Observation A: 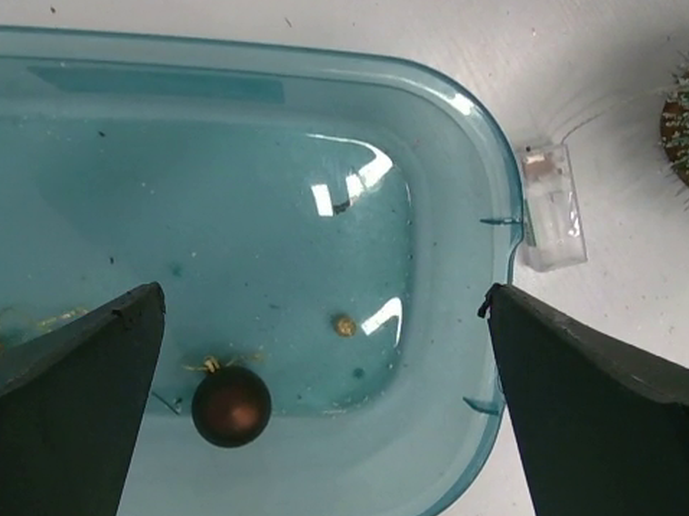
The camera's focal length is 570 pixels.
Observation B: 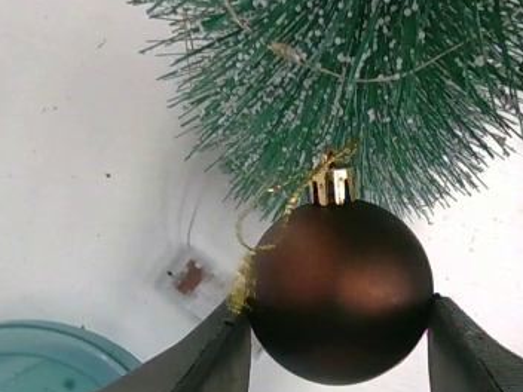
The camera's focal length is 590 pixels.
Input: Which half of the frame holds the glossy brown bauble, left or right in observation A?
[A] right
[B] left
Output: [B] left
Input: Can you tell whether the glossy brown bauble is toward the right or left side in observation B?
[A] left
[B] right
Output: [B] right
